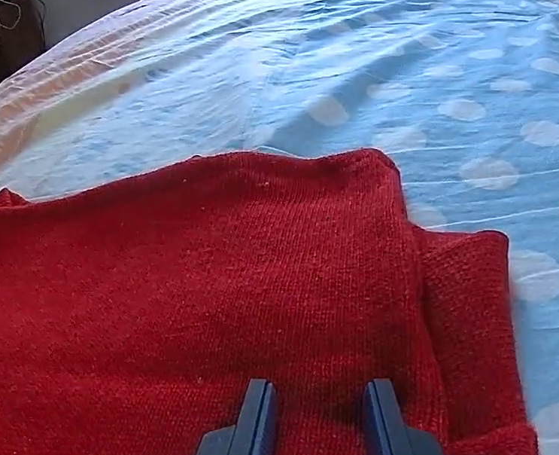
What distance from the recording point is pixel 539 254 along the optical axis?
0.540 feet

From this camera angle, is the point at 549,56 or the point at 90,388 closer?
the point at 90,388

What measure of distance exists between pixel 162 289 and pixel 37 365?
2.13 inches

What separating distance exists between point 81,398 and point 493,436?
0.118 metres

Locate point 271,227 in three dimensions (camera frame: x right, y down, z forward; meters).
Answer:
(-0.003, 0.000, 0.184)

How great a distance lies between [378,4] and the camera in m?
0.547

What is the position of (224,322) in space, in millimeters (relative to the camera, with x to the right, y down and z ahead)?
(-17, 30, 143)

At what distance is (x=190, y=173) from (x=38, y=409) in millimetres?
130

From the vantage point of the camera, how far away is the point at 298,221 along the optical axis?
0.184m

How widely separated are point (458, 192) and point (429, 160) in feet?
0.101

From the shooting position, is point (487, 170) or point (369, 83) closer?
point (487, 170)

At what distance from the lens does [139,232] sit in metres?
0.201

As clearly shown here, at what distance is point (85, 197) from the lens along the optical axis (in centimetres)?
22.7

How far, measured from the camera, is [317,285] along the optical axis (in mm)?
150

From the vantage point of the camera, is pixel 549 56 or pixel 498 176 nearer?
pixel 498 176

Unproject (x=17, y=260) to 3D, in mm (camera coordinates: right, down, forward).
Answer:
(-132, 13, 206)

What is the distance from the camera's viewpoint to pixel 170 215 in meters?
0.205

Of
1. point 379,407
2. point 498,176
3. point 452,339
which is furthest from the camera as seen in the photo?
point 498,176

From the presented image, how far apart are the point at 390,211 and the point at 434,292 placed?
0.047 meters

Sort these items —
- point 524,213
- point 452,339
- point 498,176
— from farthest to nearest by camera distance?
point 498,176 → point 524,213 → point 452,339

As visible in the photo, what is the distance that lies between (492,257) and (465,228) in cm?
4.1

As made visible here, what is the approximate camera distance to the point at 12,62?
179.6 cm

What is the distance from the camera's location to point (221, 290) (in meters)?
0.156
